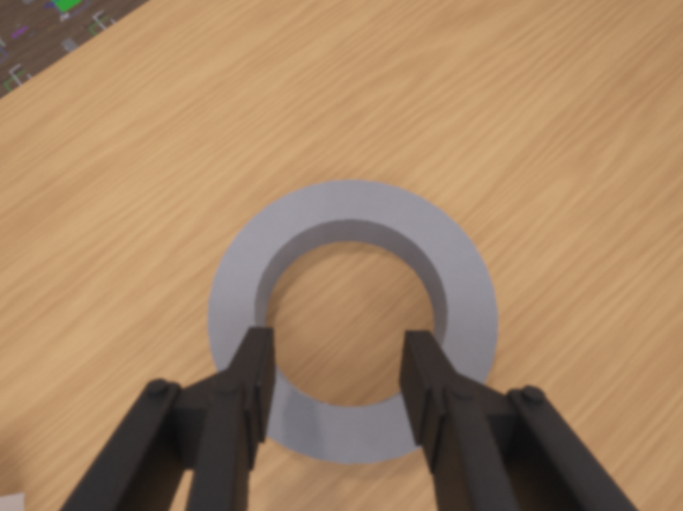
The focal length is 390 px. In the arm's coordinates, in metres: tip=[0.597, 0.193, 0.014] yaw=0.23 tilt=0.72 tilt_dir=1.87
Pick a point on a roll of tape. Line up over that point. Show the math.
Roll of tape: at (385, 229)
Going straight down, the gripper lands at: (339, 369)
Error right in the picture ≈ 0.020 m
Error up in the picture ≈ 0.057 m
Picture right, in the arm's axes = (cos(yaw), sin(yaw)) = (cos(0.23), sin(0.23)) = (0.974, 0.228)
Picture up, in the arm's axes = (-sin(yaw), cos(yaw)) = (-0.228, 0.974)
Move = error right × picture right + error up × picture up = 0.020 × (0.974, 0.228) + 0.057 × (-0.228, 0.974) = (0.006, 0.060) m
Target = tip + move = (0.597, 0.193) + (0.006, 0.060) = (0.603, 0.253) m
Length of the move = √(0.006² + 0.060²) = 0.060 m
Lined up before moving (within 0.02 m)? 0.060 ≥ 0.02, so no
